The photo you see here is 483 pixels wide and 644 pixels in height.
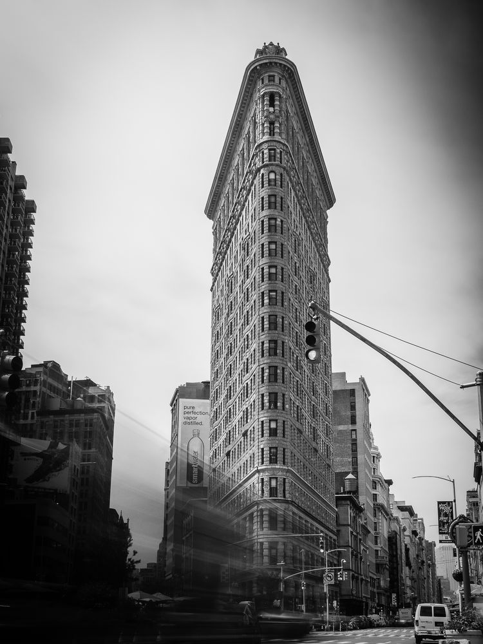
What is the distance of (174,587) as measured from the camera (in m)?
23.0

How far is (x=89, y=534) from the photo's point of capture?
2141cm

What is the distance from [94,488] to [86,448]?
10.5 ft

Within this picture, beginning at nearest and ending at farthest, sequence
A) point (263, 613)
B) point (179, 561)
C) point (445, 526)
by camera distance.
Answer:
point (179, 561) < point (263, 613) < point (445, 526)

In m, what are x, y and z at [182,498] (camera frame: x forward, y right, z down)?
(28.75, -2.39, 7.17)

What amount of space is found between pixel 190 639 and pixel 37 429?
65.2ft

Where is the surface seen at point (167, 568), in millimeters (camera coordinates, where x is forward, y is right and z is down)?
(23344, -2450, 8135)

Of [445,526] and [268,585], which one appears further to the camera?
[445,526]

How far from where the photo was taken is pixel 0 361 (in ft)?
48.9

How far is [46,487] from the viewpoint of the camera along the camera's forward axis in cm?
2738

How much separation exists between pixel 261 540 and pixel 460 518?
141 ft

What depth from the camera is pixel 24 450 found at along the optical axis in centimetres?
2984

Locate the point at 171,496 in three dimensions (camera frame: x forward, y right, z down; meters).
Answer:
(27.61, -2.72, 6.79)

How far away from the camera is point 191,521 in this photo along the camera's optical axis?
91.6 feet

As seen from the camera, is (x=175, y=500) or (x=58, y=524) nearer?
(x=58, y=524)

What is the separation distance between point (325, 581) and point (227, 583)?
46.8 meters

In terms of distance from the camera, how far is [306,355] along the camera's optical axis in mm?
19359

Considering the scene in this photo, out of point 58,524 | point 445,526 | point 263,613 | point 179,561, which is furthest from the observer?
point 445,526

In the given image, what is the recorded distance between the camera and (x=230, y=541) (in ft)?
101

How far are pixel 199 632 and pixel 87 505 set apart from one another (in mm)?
6146

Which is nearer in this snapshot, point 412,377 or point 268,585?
point 412,377

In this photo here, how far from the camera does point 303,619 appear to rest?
40969mm

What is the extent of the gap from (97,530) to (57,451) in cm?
914
